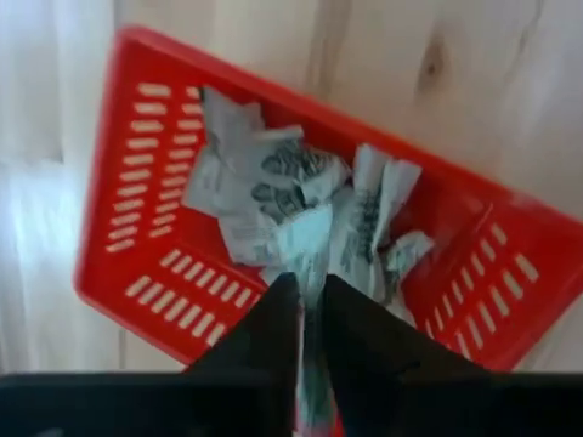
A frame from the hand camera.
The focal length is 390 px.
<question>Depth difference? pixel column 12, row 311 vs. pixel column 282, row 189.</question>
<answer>From the viewpoint, pixel column 12, row 311 is farther than pixel column 282, row 189 by approximately 11.2 centimeters.</answer>
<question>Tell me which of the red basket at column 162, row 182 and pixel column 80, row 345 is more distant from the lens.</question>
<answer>For the red basket at column 162, row 182 versus pixel column 80, row 345, the deeper object is pixel column 80, row 345.</answer>
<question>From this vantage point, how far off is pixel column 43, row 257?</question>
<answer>From the look of it, pixel column 43, row 257 is 24.5 centimeters from the camera.</answer>
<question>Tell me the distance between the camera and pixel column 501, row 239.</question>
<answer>The distance from the camera to pixel column 501, row 239 comes out to 14.5 centimeters.</answer>
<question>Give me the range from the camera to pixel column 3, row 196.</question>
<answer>The distance between the lens and pixel column 3, row 196 is 23.8 centimeters.</answer>
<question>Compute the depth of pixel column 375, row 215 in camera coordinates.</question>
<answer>Measured from the camera, pixel column 375, row 215 is 13.8 centimeters away.</answer>
